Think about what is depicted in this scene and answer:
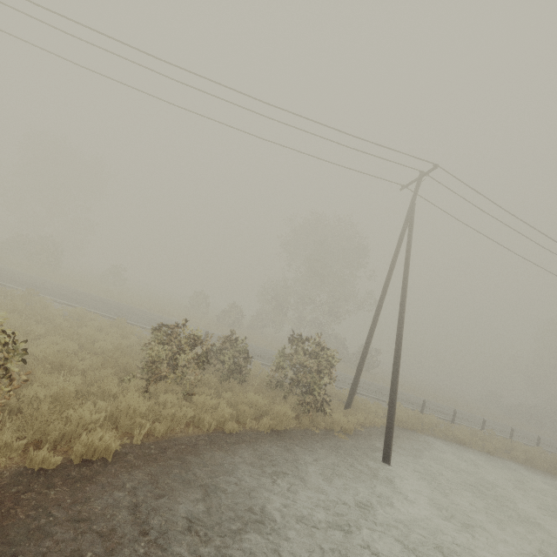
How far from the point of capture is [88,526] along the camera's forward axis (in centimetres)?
374

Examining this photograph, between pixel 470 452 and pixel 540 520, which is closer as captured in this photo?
pixel 540 520

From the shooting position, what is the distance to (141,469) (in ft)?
16.8

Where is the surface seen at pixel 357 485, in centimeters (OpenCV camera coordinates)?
(208, 545, 735)

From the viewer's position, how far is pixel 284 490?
19.8 feet

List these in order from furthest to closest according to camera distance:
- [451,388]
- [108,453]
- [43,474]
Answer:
[451,388]
[108,453]
[43,474]

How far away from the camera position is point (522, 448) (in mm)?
17828

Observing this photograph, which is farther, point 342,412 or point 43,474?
point 342,412

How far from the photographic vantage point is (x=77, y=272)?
34.8m

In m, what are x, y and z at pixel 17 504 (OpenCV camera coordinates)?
(-3.46, 3.00, 3.70)

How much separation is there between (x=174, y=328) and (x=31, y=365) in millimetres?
3330

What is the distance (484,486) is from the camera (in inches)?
411

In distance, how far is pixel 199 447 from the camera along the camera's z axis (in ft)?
21.2

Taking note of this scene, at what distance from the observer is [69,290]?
19266 mm

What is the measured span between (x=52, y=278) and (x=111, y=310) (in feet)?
35.5

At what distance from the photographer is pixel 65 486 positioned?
4.21 meters

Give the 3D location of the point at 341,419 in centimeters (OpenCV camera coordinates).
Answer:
(242, 542, 1066)

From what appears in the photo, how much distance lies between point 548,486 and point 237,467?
54.3 ft

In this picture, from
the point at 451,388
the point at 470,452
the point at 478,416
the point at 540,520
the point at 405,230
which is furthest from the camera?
the point at 451,388

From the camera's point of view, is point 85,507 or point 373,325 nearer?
point 85,507
